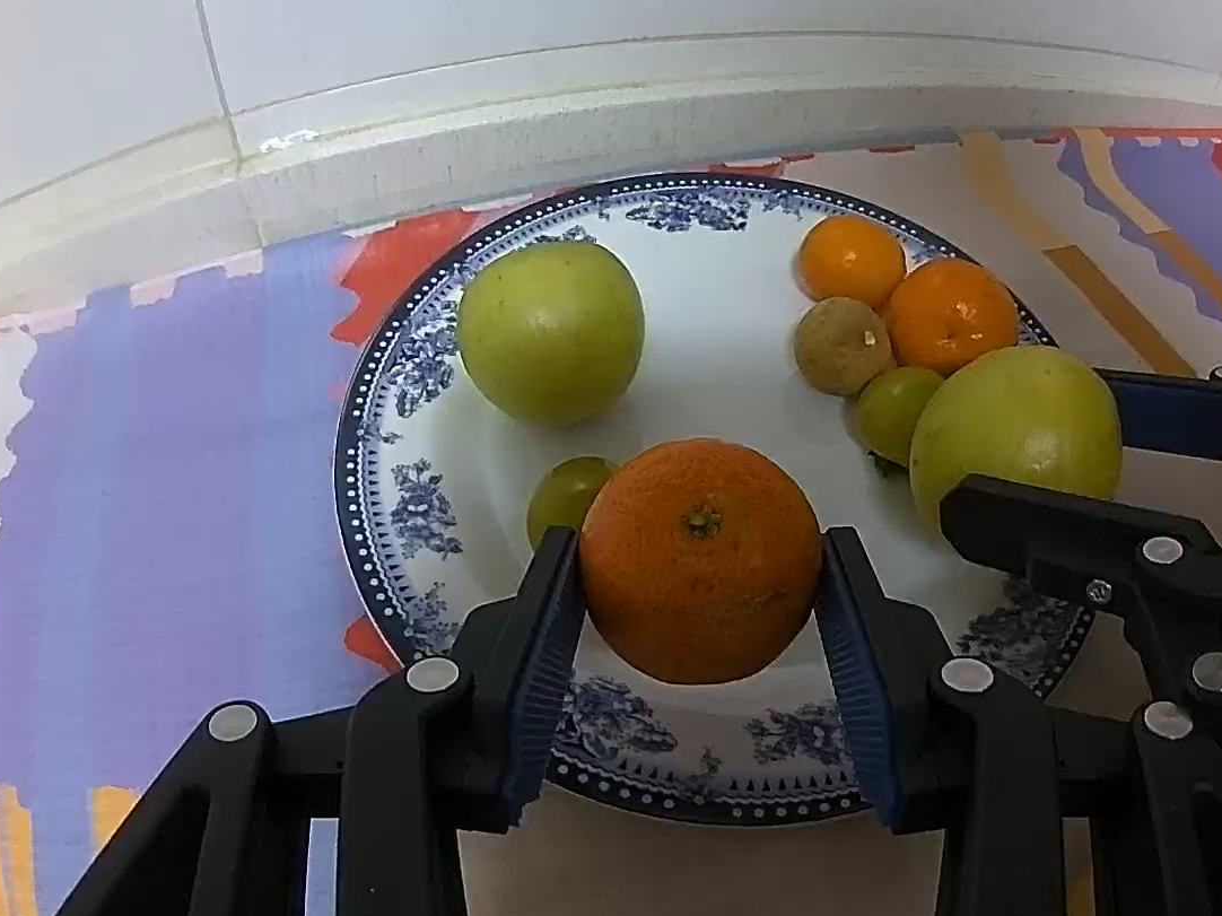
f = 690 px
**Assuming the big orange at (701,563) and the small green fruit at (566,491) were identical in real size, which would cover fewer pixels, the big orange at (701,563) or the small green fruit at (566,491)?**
the small green fruit

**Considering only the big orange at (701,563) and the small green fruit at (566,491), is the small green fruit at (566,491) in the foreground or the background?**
the background

